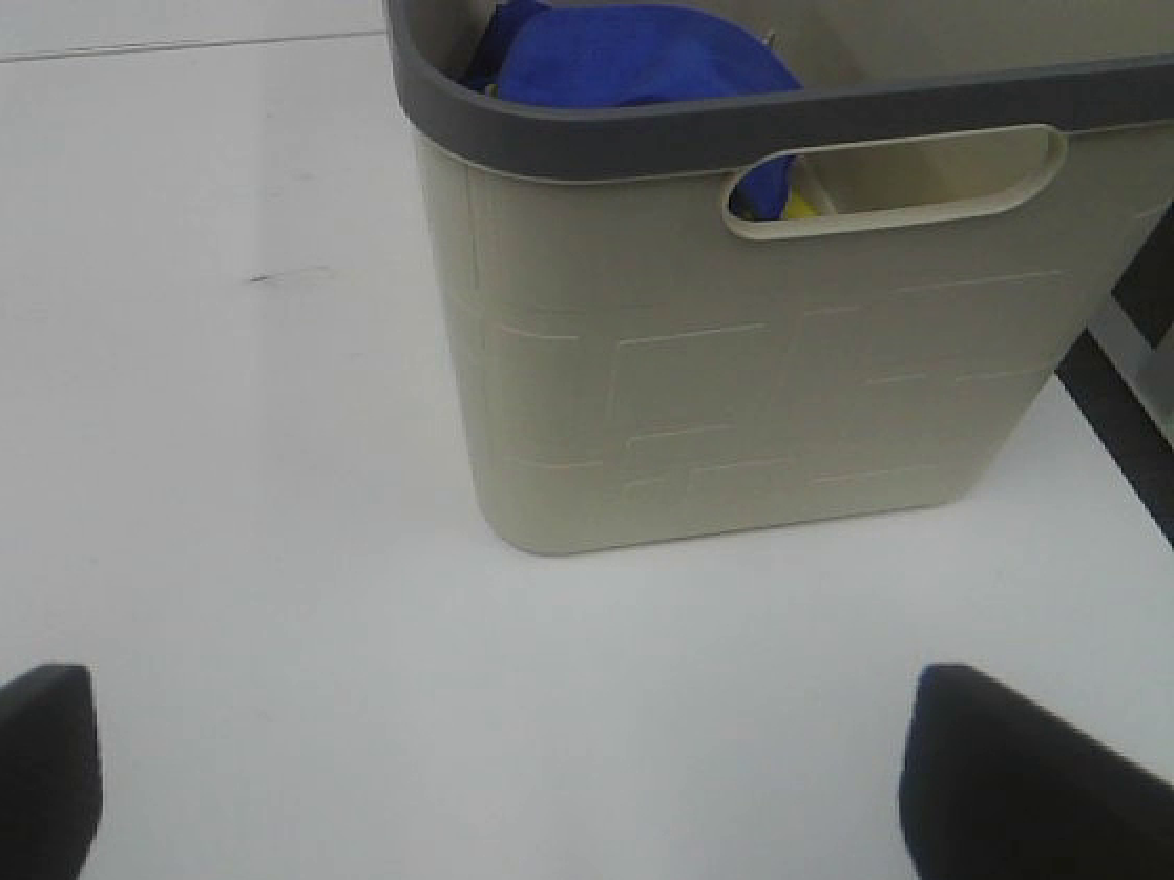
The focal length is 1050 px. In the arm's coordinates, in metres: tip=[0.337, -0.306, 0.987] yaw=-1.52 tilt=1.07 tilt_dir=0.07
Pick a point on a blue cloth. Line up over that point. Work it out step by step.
Blue cloth: pixel (639, 51)
Spot straight below the gripper: below the image
Gap right in the image ≈ 0.069 m
Gap up in the image ≈ 0.416 m
Image right, in the arm's axes = (cos(yaw), sin(yaw)) = (cos(-1.52), sin(-1.52)) = (0.051, -0.999)
Image up, in the arm's axes = (-sin(yaw), cos(yaw)) = (0.999, 0.051)
Move = gap right × image right + gap up × image up = 0.069 × (0.051, -0.999) + 0.416 × (0.999, 0.051) = (0.419, -0.048) m
New position = tip + move = (0.337, -0.306) + (0.419, -0.048) = (0.756, -0.354) m
Length of the move = √(0.419² + (-0.048)²) = 0.422 m
Lined up before the move (within 0.02 m)? 0.422 ≥ 0.02, so no
